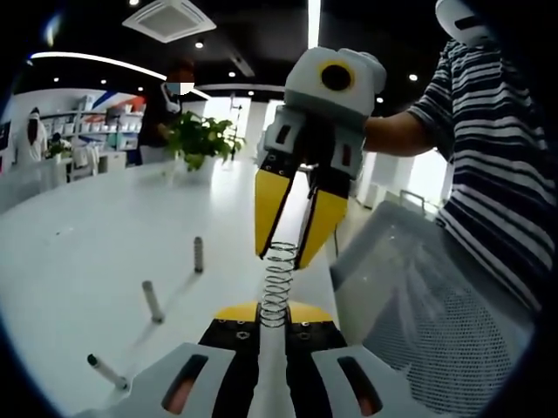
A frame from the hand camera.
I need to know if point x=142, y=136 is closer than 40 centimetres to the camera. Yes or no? no
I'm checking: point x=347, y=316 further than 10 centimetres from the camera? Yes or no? yes
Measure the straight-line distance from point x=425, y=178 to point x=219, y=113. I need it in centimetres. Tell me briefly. Around 570.7 centimetres.
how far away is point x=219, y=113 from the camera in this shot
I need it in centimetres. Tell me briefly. Its depth is about 454.3 centimetres.
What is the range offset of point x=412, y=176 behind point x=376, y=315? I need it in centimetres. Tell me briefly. Point x=412, y=176 is 326.4 centimetres farther back.
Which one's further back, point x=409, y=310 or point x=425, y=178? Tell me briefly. The more distant is point x=425, y=178.
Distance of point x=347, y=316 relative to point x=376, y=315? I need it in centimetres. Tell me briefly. Roughly 5.1 centimetres.
